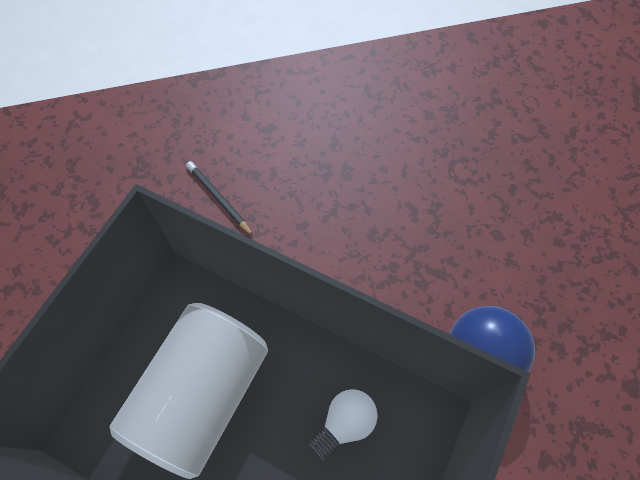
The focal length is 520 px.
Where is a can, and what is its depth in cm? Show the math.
Position in the image: (190, 390)
Opposite edges: (149, 364), (232, 414)
Apparent size = √((232 - 149)² + (414 - 364)²) = 97 px
True size ≈ 7.1 cm
Distance = focal length × true size / apparent size = 520 × 7.1 / 97 = 38.1 cm
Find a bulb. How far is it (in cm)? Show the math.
Position in the image: (346, 421)
Opposite edges: (316, 451), (369, 398)
Apparent size = √((369 - 316)² + (451 - 398)²) = 75 px
True size ≈ 5.6 cm
Distance = focal length × true size / apparent size = 520 × 5.6 / 75 = 38.8 cm
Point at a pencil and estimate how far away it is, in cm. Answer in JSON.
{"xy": [218, 196], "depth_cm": 50.8}
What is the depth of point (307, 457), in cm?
41.4
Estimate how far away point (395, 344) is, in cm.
39.7
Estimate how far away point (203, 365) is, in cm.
37.1
